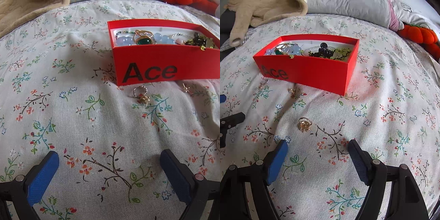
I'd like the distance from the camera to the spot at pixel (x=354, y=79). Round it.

7 inches

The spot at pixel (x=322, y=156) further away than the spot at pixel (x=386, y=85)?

nope

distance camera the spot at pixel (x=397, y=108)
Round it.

6 inches

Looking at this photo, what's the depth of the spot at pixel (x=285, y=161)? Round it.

4 inches

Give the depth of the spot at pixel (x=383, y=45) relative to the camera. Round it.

12 inches

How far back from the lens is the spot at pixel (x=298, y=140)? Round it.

4 inches

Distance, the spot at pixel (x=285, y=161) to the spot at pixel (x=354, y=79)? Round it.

6 inches

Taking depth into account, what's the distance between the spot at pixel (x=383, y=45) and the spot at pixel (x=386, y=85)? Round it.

10 inches

